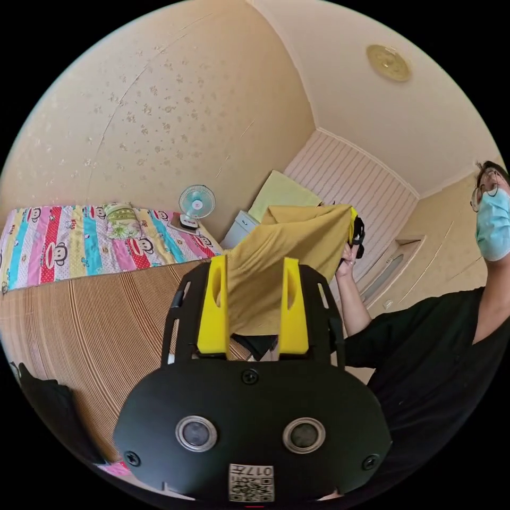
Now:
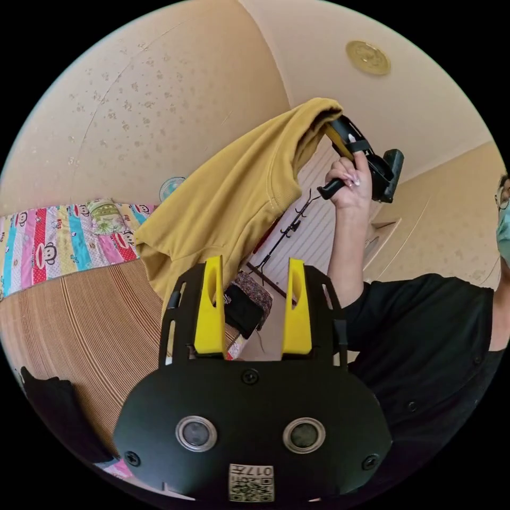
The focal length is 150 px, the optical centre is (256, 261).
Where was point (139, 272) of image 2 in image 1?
[151, 282]
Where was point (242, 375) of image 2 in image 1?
on the gripper
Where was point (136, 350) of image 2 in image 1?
[140, 363]
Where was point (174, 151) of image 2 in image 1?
[195, 158]
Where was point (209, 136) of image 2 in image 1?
[231, 145]
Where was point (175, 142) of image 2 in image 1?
[196, 150]
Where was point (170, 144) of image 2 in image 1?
[191, 152]
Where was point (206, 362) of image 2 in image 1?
on the gripper
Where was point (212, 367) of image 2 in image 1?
on the gripper
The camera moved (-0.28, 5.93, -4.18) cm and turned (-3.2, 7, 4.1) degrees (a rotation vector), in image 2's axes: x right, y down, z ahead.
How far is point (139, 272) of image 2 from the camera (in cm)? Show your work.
Match in image 1: (151, 282)
Lens distortion: too large to triangulate
Estimated depth ≈ 68.1 cm
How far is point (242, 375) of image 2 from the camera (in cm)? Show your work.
Match in image 1: it moves with the camera, so can't triangulate
Estimated depth ≈ 4.7 cm
